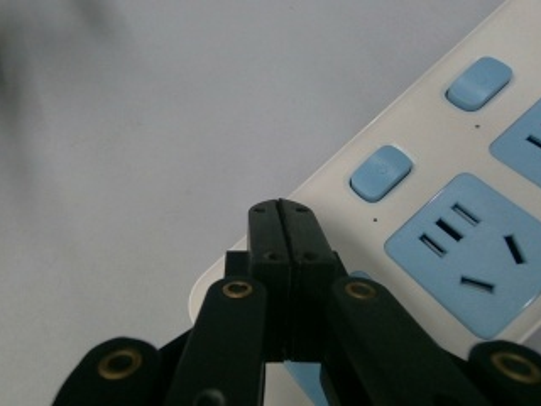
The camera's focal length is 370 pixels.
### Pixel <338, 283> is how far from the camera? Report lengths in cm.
7.2 centimetres

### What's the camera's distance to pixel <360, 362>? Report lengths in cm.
5.6 centimetres

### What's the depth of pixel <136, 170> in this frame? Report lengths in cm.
17.3 centimetres

